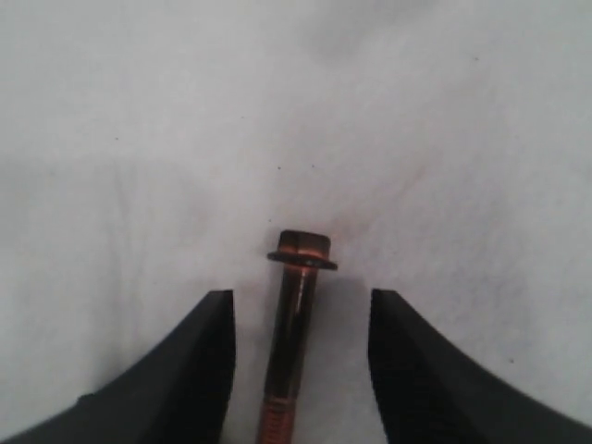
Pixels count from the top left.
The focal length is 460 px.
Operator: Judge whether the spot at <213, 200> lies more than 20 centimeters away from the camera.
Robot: no
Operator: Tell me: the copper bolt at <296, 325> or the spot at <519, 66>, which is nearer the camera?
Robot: The copper bolt at <296, 325> is in front.
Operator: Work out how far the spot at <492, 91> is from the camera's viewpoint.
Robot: About 14.1 centimeters from the camera.
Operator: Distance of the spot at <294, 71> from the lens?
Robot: Depth: 14.5 centimeters.
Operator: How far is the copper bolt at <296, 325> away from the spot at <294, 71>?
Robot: It comes to 7.8 centimeters.
